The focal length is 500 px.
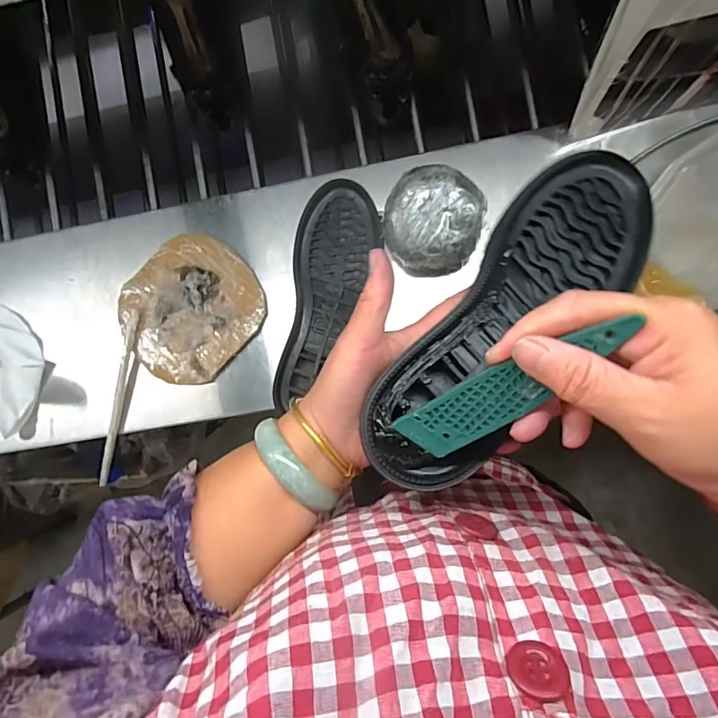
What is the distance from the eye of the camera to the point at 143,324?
0.545 meters

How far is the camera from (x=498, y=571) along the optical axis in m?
0.244

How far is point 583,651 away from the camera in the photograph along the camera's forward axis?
0.212m

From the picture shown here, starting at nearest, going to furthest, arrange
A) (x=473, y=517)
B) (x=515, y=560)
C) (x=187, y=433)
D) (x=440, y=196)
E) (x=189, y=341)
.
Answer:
1. (x=515, y=560)
2. (x=473, y=517)
3. (x=440, y=196)
4. (x=189, y=341)
5. (x=187, y=433)

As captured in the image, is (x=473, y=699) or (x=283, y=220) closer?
(x=473, y=699)

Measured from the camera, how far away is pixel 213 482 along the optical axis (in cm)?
30.1

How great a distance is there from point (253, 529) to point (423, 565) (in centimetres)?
11.2

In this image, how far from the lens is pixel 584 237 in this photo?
0.325m

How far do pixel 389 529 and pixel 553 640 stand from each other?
0.094 meters

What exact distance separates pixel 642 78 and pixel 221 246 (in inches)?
16.87

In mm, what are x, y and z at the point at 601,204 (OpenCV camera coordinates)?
(162, -103, 332)

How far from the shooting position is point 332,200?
531 millimetres

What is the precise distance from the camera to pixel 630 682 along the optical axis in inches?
8.12

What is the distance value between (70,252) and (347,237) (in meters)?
0.326

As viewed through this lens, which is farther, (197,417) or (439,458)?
(197,417)

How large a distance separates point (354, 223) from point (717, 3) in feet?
1.076

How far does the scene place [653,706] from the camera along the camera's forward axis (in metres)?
0.199

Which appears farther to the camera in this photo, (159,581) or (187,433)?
(187,433)

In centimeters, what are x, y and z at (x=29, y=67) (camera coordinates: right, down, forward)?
(-39.4, -34.8, 59.5)

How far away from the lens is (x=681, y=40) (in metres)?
0.390

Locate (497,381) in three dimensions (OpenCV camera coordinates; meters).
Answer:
(0.064, 0.011, 0.231)

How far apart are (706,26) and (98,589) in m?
0.564

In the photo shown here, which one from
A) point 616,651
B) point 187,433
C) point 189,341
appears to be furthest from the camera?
point 187,433
